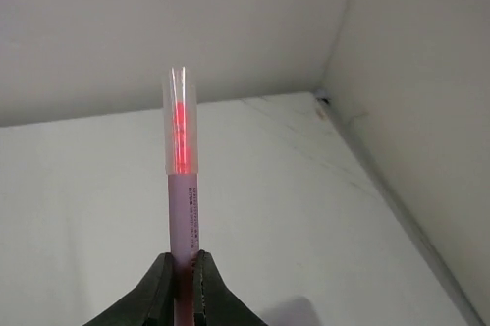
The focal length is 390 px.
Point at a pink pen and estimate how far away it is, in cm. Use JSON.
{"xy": [178, 90], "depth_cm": 13.8}
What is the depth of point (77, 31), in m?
0.497
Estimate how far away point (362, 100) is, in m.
0.590
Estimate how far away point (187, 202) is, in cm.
13.9
